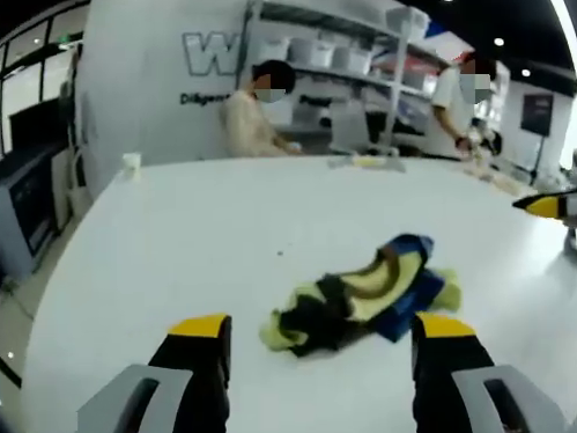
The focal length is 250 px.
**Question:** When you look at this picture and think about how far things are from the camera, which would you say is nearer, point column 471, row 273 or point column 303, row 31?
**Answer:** Point column 471, row 273

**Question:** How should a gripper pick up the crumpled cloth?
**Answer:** Pinch a raised fold and lift.

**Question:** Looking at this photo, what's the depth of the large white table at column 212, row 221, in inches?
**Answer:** 20.9 inches

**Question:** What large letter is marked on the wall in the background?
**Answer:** A letter W.

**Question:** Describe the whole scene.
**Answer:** A crumpled cloth in yellow, dark and blue colours lies on a white table, with two black gripper fingers with yellow tips in the foreground. Behind the table are two people in light tops and a shelf holding bins. The wall behind has a large letter and some writing on it.

